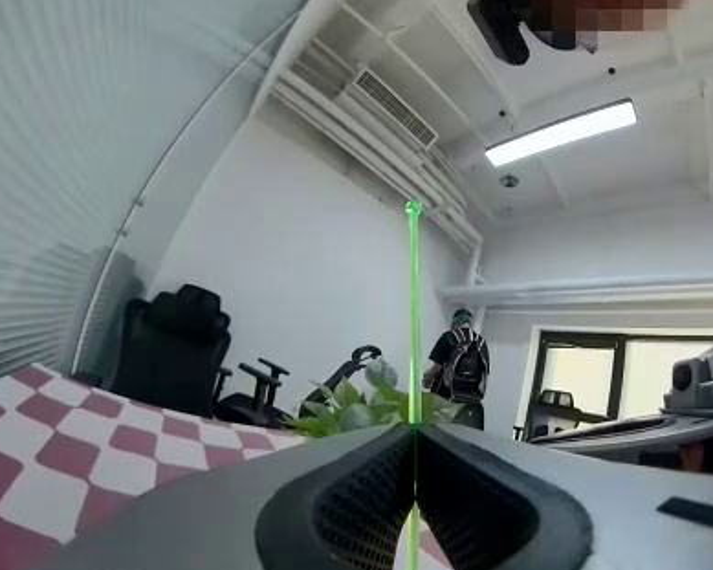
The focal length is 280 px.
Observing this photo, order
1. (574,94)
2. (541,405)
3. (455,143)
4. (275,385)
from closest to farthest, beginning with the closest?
(275,385), (574,94), (541,405), (455,143)

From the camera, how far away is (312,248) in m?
2.49

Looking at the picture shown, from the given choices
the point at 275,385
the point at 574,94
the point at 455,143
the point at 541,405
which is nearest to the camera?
the point at 275,385

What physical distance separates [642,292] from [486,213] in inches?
76.81

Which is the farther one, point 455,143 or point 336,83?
point 455,143

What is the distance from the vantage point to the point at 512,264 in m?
2.94

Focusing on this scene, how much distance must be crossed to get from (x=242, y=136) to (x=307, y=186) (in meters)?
0.70

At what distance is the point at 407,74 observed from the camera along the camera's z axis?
7.033ft

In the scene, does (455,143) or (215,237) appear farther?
(455,143)

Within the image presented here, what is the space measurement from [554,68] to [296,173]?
2381mm

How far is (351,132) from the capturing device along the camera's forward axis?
2294 mm

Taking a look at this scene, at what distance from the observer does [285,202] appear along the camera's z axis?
2.37m

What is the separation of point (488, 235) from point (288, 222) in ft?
8.39

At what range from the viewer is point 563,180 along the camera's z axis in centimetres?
235.6

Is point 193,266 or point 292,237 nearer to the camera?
point 193,266

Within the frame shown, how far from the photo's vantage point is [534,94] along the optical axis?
1802 mm

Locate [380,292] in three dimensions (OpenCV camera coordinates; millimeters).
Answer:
(243, 76, 2855)

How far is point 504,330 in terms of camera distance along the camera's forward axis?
9.573 ft

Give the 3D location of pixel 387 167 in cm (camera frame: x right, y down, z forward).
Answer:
(27.3, -113.1, 253.4)

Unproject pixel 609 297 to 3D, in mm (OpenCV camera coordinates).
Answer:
(2157, 107, 1774)

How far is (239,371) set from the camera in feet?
6.77

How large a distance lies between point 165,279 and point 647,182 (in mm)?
4352

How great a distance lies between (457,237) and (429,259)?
17.06 inches
